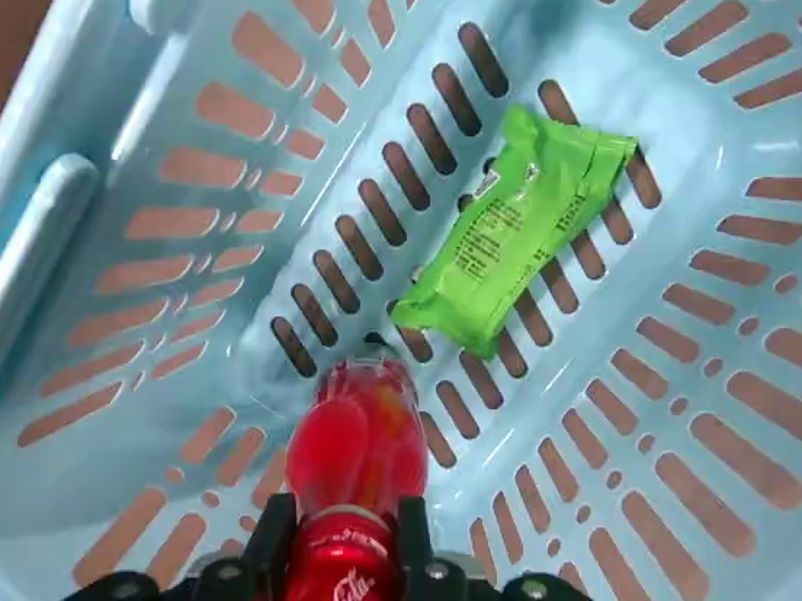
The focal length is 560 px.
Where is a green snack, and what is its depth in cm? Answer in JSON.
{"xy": [516, 230], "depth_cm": 25.3}
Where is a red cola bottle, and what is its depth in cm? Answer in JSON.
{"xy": [353, 462], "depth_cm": 16.7}
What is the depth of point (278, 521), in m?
0.131
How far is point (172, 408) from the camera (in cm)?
25.9
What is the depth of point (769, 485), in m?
0.164
